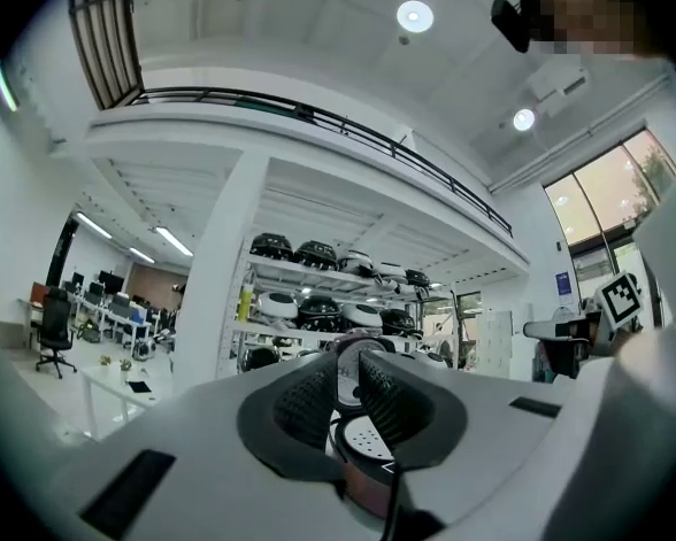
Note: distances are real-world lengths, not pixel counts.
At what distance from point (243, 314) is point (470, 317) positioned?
18.964ft

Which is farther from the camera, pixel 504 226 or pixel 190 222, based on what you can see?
pixel 504 226

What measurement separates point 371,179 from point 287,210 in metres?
1.31

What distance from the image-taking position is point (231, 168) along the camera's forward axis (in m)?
1.30

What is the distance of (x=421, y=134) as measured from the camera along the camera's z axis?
2.90 m

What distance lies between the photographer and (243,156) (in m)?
1.09

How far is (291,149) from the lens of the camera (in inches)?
49.35

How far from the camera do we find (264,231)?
2.88m

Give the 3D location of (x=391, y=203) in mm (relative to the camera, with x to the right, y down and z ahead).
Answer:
(530, -669, 1624)

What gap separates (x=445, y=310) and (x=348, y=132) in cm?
569.7

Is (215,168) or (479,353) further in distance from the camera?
(479,353)

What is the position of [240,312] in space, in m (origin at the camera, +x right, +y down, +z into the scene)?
(-0.600, 0.262, 0.985)

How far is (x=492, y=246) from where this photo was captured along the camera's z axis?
2161 millimetres

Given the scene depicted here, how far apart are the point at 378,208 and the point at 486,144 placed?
4211 mm

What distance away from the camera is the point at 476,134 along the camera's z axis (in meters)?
2.75

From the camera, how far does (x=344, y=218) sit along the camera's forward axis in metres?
2.39

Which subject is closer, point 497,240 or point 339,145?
point 339,145
